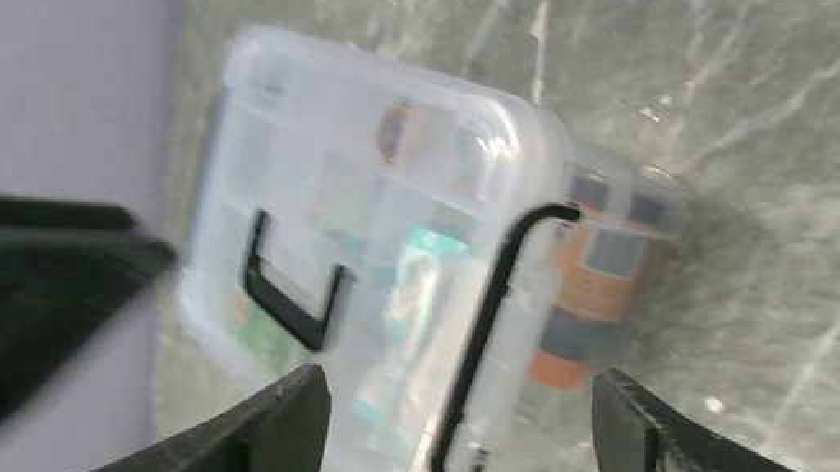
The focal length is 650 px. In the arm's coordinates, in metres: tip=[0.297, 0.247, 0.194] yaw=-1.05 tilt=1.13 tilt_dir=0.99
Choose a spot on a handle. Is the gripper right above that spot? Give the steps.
Handle: at (564, 212)
Where the gripper would land: (765, 361)
Gap right in the image ≈ -0.015 m
Gap up in the image ≈ 0.049 m
Image right, in the arm's axes = (cos(yaw), sin(yaw)) = (cos(-1.05), sin(-1.05)) = (0.498, -0.867)
Image up, in the arm's axes = (-sin(yaw), cos(yaw)) = (0.867, 0.498)
Move = gap right × image right + gap up × image up = -0.015 × (0.498, -0.867) + 0.049 × (0.867, 0.498) = (0.035, 0.037) m
Goal = tip + move = (0.297, 0.247) + (0.035, 0.037) = (0.332, 0.284) m
Distance to move = √(0.035² + 0.037²) = 0.051 m
Lined up (within 0.02 m)? 0.051 ≥ 0.02, so no
